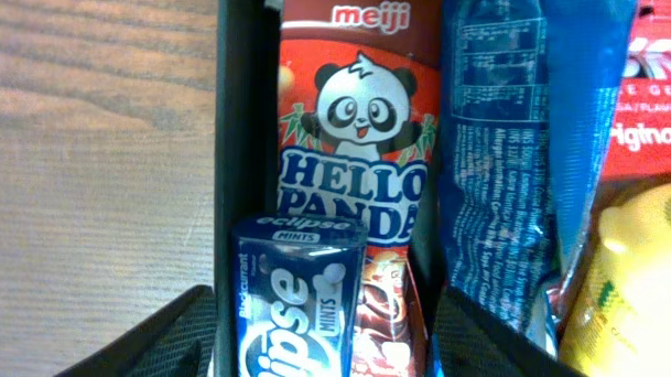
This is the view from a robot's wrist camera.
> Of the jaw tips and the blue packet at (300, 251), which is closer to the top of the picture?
The blue packet at (300, 251).
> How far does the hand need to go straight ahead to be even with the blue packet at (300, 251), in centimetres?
0.9 centimetres.
